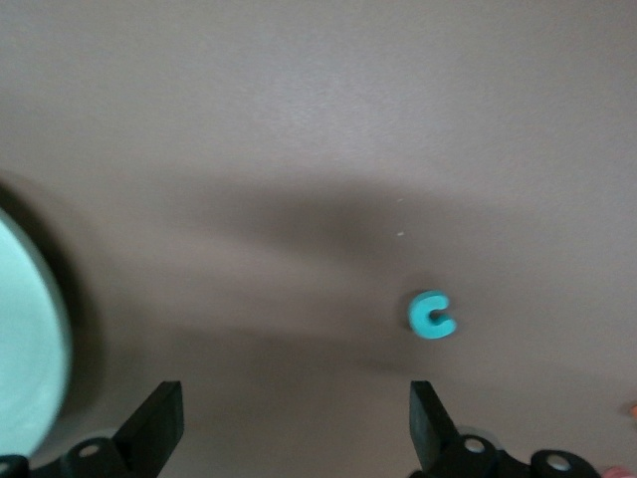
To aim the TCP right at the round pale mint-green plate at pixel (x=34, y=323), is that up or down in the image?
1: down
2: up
2
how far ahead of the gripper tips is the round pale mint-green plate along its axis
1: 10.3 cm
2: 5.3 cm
2
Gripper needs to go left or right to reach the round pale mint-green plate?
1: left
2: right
1
